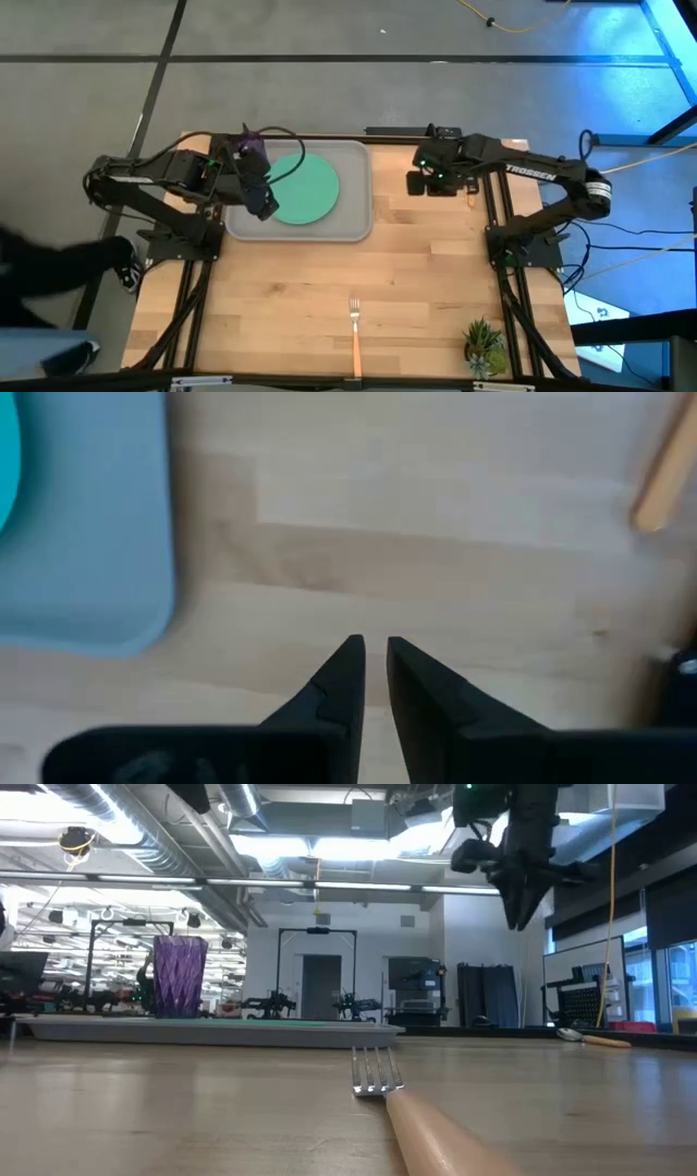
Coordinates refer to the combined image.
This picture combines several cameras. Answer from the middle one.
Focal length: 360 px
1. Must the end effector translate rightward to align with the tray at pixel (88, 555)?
No.
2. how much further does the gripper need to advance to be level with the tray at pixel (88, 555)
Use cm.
It's 18.3 centimetres.
